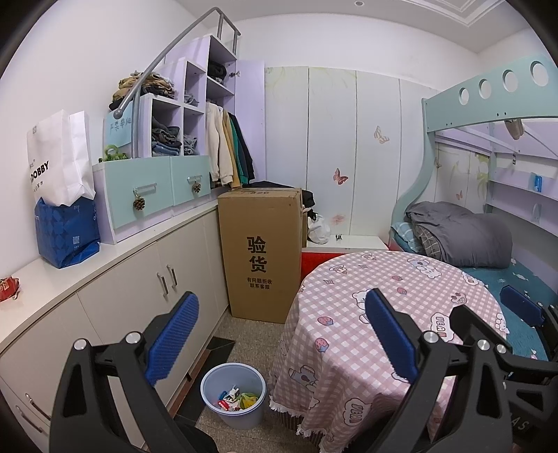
proximity winner the light blue trash bin near (233, 394) vs the tall cardboard box near (260, 254): The light blue trash bin.
the surface at (199, 176)/the surface at (357, 119) farther from lens: The surface at (357, 119).
more distant of the surface at (130, 176) / the surface at (414, 171): The surface at (414, 171).
extra depth of the surface at (216, 175) over the surface at (147, 96): 23 in.
depth of the surface at (307, 197): 63 in.
d(the tall cardboard box near (260, 254), the light blue trash bin near (233, 394)): 30 in.
